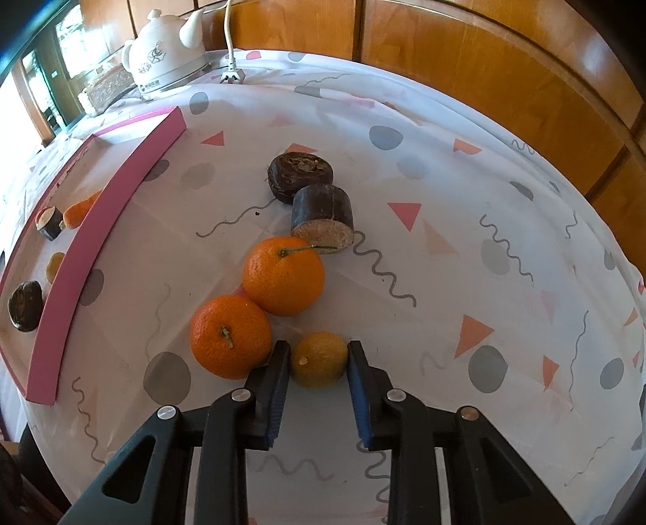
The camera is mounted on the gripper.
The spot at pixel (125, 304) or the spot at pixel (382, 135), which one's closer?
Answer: The spot at pixel (125, 304)
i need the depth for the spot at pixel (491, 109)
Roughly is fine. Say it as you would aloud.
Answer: One hundred ninety-eight millimetres
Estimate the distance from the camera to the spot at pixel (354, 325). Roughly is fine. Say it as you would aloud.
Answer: One hundred thirty-two millimetres
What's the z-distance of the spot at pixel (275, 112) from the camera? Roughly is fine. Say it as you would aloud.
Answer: Two hundred nine millimetres
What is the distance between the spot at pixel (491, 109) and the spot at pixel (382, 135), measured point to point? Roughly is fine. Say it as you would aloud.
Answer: One hundred eighty-four millimetres
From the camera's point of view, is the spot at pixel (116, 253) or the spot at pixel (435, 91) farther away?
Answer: The spot at pixel (435, 91)
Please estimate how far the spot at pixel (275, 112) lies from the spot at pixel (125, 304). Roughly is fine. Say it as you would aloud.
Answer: Two hundred twenty-one millimetres
